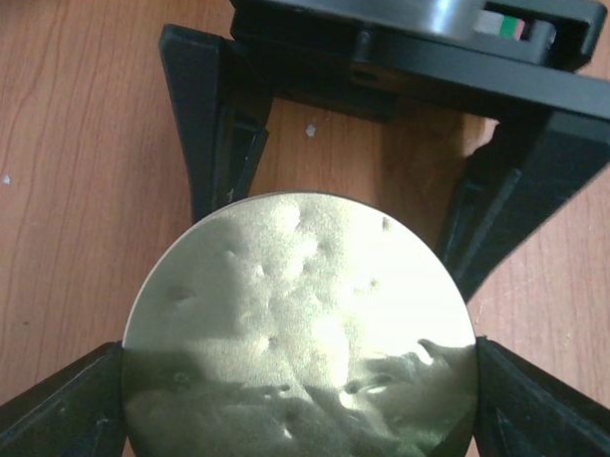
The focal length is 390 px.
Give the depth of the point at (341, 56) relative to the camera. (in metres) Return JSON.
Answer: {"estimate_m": 0.100}
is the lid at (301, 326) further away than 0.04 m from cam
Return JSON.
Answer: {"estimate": true}
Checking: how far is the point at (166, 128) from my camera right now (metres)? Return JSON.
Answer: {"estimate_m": 0.173}
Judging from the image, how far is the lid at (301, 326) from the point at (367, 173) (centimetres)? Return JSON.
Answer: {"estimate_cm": 9.2}
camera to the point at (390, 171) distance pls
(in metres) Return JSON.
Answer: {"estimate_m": 0.164}
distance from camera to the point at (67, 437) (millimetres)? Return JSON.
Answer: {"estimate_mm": 71}
